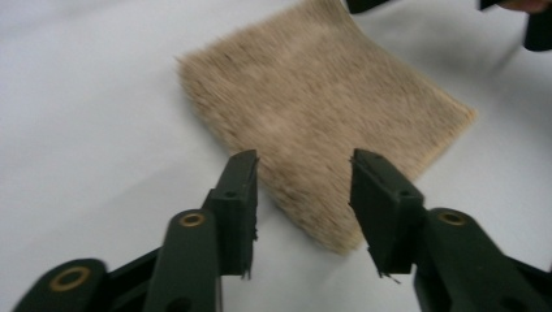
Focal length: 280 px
(1) Point to the towel, then give the depth in cm.
Solution: [326, 98], 16.4 centimetres
